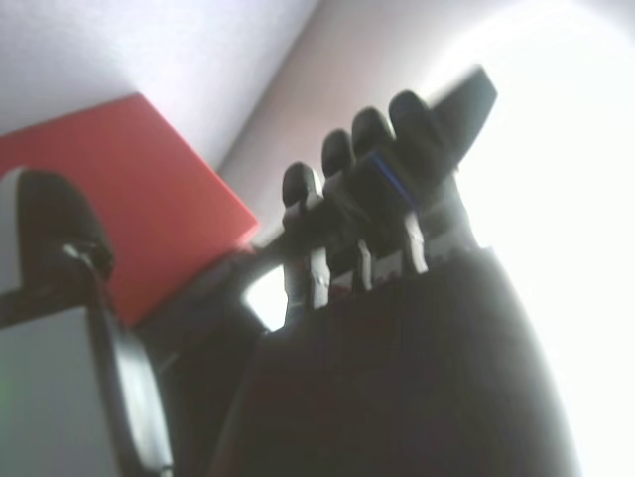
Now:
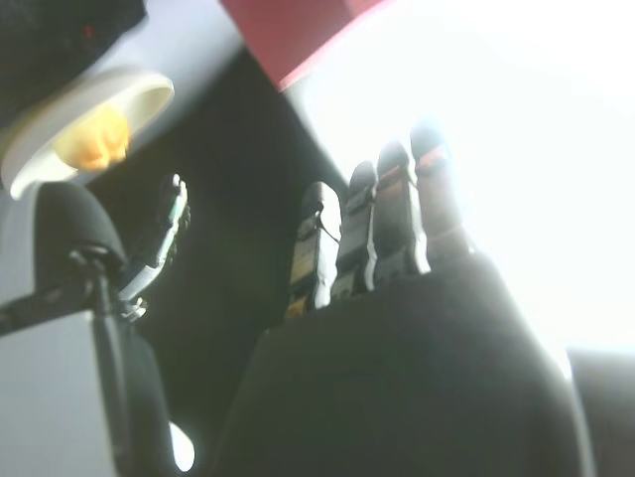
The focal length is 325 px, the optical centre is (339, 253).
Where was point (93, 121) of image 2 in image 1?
out of view
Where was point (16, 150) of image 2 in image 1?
out of view
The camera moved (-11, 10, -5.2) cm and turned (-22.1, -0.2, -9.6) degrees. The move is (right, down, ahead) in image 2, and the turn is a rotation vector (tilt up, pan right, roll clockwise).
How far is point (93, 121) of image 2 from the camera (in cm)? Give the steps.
Same point in image 1: out of view, so can't triangulate
Depth ≈ 32.4 cm
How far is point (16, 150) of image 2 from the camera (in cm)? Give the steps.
Same point in image 1: out of view, so can't triangulate
Depth ≈ 27.9 cm
